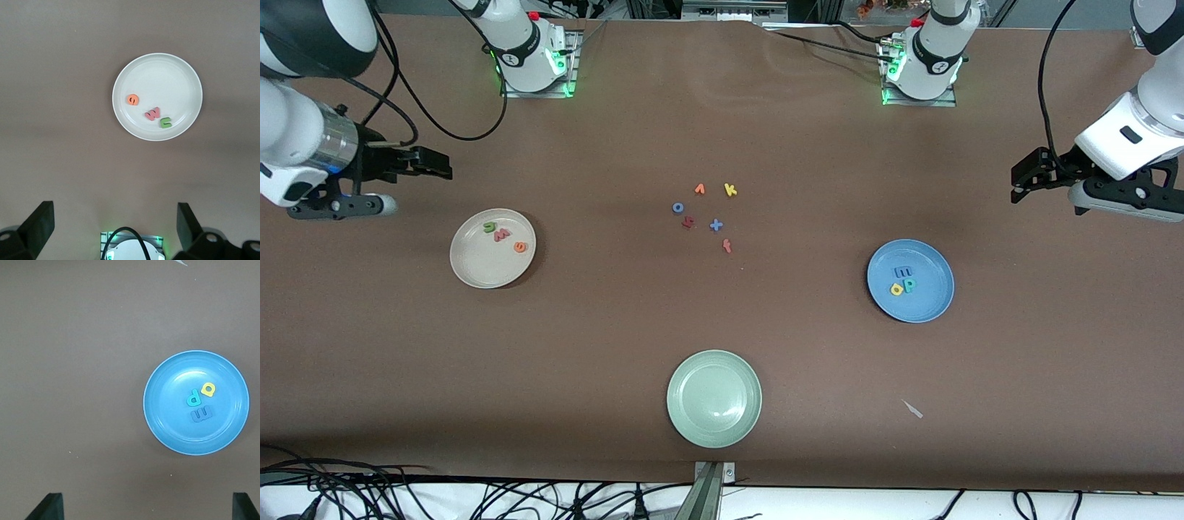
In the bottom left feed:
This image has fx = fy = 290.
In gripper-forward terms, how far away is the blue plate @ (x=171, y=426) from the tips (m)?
0.384 m
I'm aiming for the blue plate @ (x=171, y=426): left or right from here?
right
